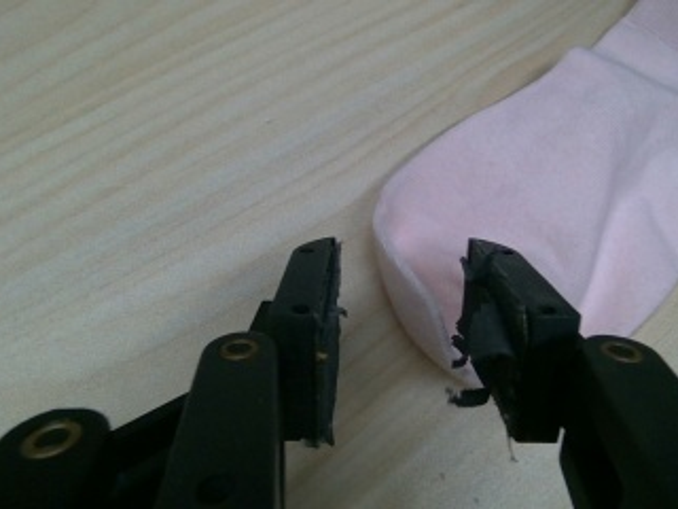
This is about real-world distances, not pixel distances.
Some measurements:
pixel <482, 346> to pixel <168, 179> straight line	0.095 m.
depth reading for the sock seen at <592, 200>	0.132 m.
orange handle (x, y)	Not visible.
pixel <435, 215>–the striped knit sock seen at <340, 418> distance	No striped knit sock visible.
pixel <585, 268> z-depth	0.126 m.
